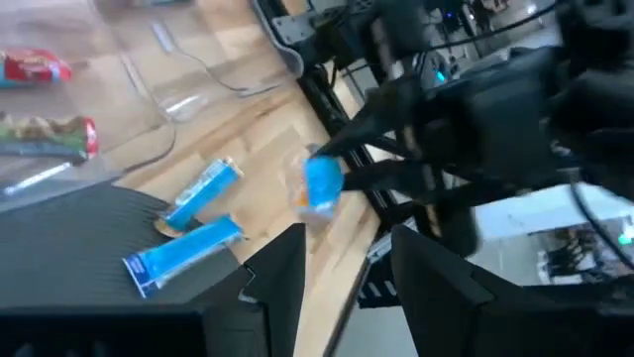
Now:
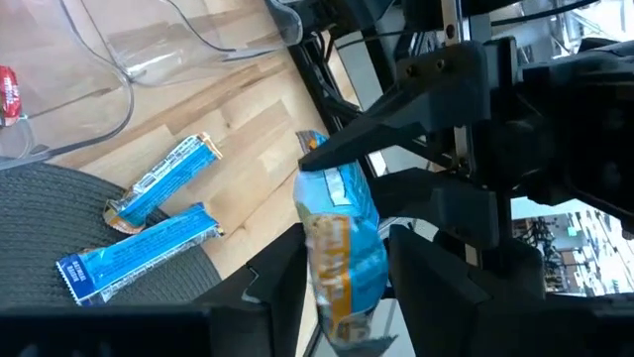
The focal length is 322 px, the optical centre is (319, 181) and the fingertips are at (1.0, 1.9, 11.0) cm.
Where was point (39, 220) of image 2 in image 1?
[109, 228]
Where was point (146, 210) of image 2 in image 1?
[185, 219]
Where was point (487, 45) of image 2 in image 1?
[406, 79]
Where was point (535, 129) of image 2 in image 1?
[438, 127]
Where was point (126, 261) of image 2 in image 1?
[173, 258]
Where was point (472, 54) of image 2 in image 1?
[395, 86]
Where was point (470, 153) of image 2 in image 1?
[415, 145]
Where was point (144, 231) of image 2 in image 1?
[184, 235]
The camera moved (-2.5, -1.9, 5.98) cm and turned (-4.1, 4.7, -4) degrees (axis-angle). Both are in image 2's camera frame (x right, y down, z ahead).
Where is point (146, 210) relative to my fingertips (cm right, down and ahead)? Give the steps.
In image 1: (185, 219)
Lens distortion: small
Without the rotation = (185, 219) rotated by (4.1, -4.7, 4) degrees = (152, 186)
Parallax in y = 186 − 210 = -24 px
Pixels from centre = 186 − 181 = 5 px
Depth = (focal length × move down − pixels from centre × move ahead) ÷ parallax = (322 × (-1.9) − 5 × 5.98) ÷ (-24) = (-611.8 − 29.9) ÷ (-24) = -641.7 ÷ (-24) = 26.7 cm
Right of the camera ≈ -14.5 cm
Down from the camera ≈ 2.5 cm
From the fingertips = (right, down, depth) − fingertips = (-14.5, 2.5, 26.7) − (1.0, 1.9, 11.0) = (-15.5, 0.6, 15.7) cm
Would the fingertips close on that exact spot? no
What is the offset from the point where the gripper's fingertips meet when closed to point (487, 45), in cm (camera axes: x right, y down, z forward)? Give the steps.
In image 1: (406, 79)
Lens distortion: small
Without the rotation = (406, 79) rotated by (4.1, -4.7, 4) degrees = (388, 61)
Parallax in x = 388 − 487 = -99 px
Pixels from centre = 388 − 319 = 69 px
Depth = (focal length × move right − pixels from centre × move ahead) ÷ parallax = (322 × (-2.5) − 69 × 5.98) ÷ (-99) = (-805 − 412.62) ÷ (-99) = -1217.62 ÷ (-99) = 12.3 cm
Right of the camera = (x − centre x) × depth ÷ focal length = (487 − 319) × 12.3 ÷ 322 = 6.4 cm
Down from the camera = (y − centre y) × depth ÷ focal length = (45 − 181) × 12.3 ÷ 322 = -5.2 cm
From the fingertips = (right, down, depth) − fingertips = (6.4, -5.2, 12.3) − (1.0, 1.9, 11.0) = (5.4, -7.1, 1.3) cm
Would the fingertips close on that exact spot? no
